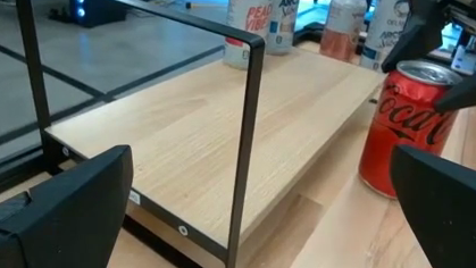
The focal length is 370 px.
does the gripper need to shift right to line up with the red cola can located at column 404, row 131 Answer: Yes.
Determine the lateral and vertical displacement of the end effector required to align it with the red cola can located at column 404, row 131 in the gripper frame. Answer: Right 14.7 cm and down 8.3 cm.
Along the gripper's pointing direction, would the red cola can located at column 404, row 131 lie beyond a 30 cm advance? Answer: No.
